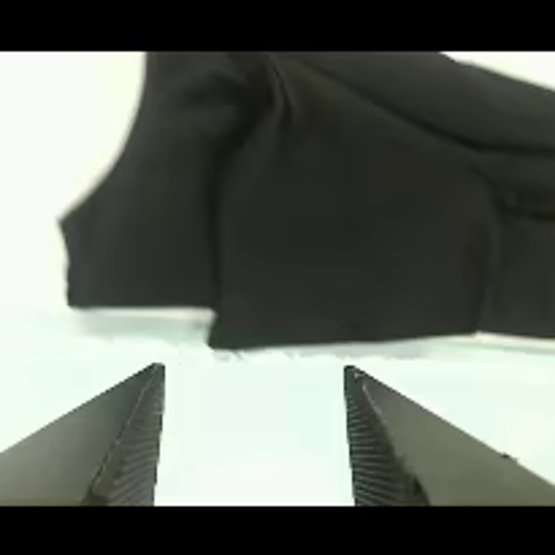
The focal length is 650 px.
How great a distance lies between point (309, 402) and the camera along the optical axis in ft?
1.269

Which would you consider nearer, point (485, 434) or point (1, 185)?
point (1, 185)

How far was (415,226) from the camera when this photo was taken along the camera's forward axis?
0.378m

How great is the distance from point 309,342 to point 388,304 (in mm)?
51

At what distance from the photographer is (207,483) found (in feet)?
1.205

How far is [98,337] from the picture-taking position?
33.4 cm

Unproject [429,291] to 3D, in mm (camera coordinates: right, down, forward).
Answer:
(90, 8, 390)

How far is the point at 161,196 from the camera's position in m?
0.324

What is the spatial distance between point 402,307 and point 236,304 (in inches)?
4.02

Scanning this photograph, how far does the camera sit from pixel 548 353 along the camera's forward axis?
1.482 feet

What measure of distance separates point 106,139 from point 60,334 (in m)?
0.101

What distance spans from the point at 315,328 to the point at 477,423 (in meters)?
0.148

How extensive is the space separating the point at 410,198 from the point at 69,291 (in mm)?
194

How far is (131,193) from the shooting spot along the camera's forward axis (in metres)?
0.322

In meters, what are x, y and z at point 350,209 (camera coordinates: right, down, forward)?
(0.040, -0.037, 0.361)

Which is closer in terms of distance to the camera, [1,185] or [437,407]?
[1,185]

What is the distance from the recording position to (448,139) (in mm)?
380

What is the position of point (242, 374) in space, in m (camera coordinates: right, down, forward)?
(-0.020, 0.055, 0.369)

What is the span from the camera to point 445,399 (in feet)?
1.390

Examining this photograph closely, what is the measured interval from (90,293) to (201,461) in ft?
0.381
